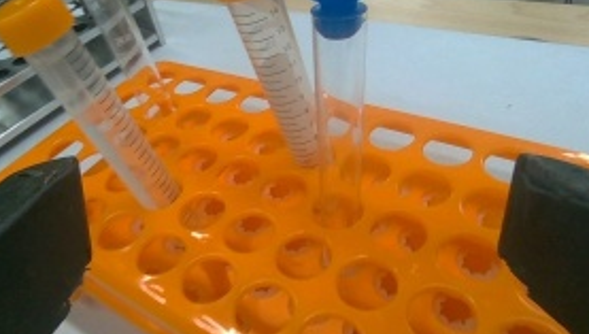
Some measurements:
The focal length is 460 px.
Taking depth into account, the blue-capped tube seen at column 339, row 62 and the orange-capped tube seen at column 90, row 90 are 7.7 cm apart.
In camera coordinates, the blue-capped tube seen at column 339, row 62 has a depth of 12.9 cm.
Between point column 551, row 211 and point column 260, row 269, the more distant from the lens is point column 260, row 269.
